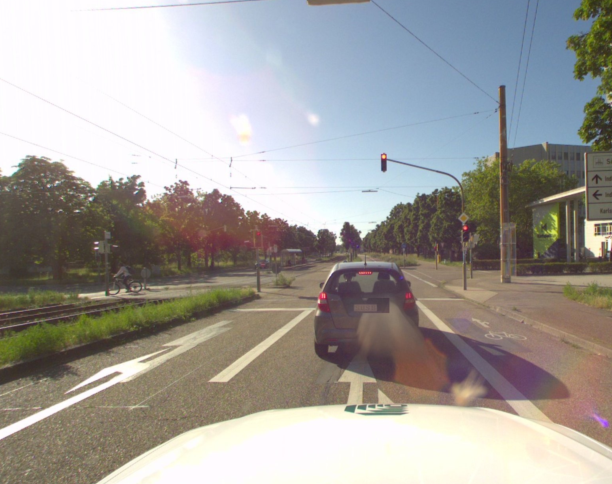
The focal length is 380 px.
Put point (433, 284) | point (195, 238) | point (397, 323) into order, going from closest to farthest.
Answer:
point (397, 323)
point (433, 284)
point (195, 238)

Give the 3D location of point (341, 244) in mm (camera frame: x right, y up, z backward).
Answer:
(5775, -421, -57628)

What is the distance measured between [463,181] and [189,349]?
56479 mm

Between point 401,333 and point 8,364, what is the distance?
220 inches

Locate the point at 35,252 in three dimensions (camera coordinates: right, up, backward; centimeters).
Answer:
(-2505, -108, -4153)

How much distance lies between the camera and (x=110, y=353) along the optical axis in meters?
7.22

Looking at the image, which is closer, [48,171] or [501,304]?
[501,304]

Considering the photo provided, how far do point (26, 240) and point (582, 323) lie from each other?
146 ft

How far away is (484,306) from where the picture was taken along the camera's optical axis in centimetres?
1166

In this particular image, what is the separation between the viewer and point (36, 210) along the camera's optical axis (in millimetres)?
41904

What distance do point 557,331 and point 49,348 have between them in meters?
9.04

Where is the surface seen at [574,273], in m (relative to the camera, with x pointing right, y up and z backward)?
(22.12, -2.49, -28.20)

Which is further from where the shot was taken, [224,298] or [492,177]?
[492,177]

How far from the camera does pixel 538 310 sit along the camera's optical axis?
9.50m

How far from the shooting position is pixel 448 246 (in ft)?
168

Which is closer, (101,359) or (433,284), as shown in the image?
(101,359)

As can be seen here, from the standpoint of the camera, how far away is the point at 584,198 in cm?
907

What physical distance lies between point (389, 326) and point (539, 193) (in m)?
51.2

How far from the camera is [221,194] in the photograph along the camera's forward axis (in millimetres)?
74101

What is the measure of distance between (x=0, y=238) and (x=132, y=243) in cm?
1128

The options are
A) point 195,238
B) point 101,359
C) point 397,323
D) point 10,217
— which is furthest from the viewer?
point 195,238

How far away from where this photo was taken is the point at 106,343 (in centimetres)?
780

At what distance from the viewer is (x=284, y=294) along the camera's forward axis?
59.7 feet
